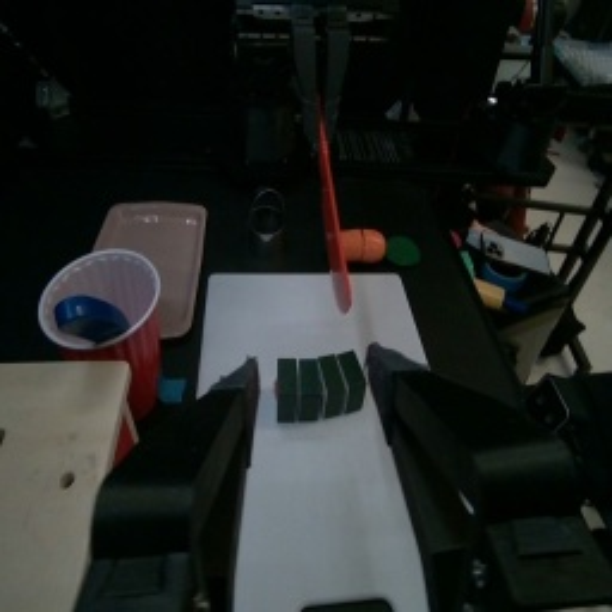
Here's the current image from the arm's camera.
<question>Is it the sushi at pixel x=316, y=386 or the point at x=589, y=180 that's closer to the camera?</question>
<answer>The sushi at pixel x=316, y=386</answer>
<question>Say the depth of the point at x=445, y=464. Roughly is fine.</question>
<answer>Approximately 3 inches</answer>
<question>What distance is there between the point at x=266, y=455 and the sushi at pixel x=316, y=386? Roughly is fine.</question>
<answer>Approximately 3 inches</answer>
<question>The point at x=271, y=309 and the point at x=280, y=565: distance? Roughly is fine.</question>
<answer>Approximately 10 inches</answer>
<question>Is the camera more than 30 inches away from the point at x=225, y=302? Answer yes or no.</question>
<answer>No</answer>
<question>Could you check which is nearer to the camera, the point at x=271, y=309 or the point at x=266, y=455?</question>
<answer>The point at x=266, y=455</answer>
